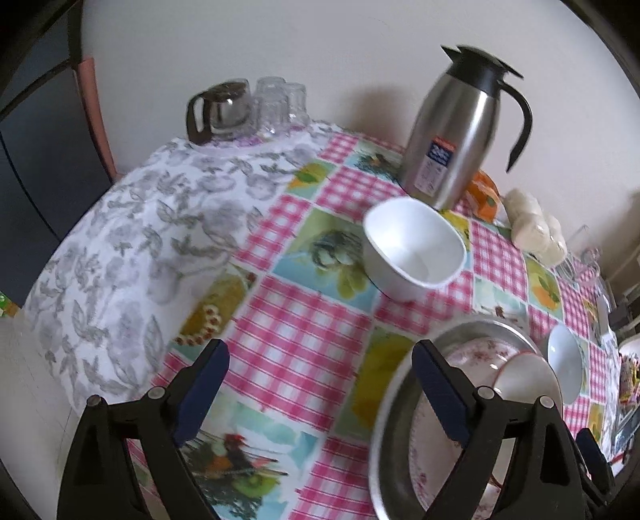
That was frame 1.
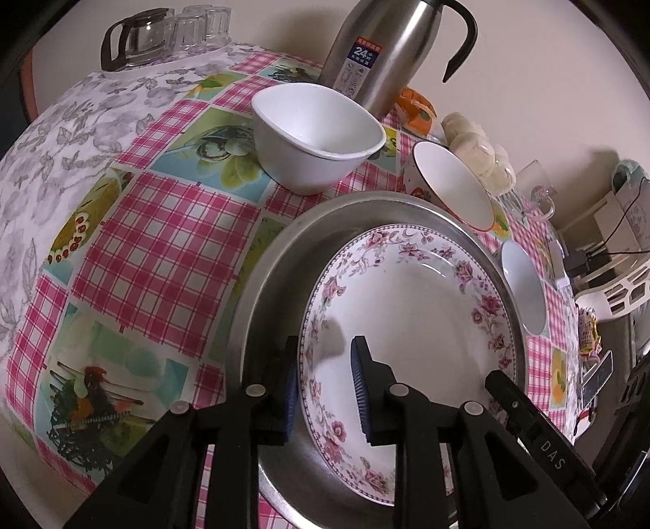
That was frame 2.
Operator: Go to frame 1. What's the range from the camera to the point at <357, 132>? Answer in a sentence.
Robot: I'd estimate 477 millimetres.
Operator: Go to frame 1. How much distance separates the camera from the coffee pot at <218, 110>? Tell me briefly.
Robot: About 362 millimetres from the camera.
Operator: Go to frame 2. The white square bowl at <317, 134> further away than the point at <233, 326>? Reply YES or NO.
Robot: YES
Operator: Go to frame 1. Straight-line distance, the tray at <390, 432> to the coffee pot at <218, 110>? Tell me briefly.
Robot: About 533 millimetres.
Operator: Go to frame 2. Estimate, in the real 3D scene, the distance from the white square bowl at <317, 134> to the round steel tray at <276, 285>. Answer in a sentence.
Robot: It comes to 199 millimetres.
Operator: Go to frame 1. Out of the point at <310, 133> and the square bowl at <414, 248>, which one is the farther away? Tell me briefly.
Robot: The point at <310, 133>, by depth.
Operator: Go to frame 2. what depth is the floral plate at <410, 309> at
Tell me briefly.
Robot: Close to 166 millimetres.
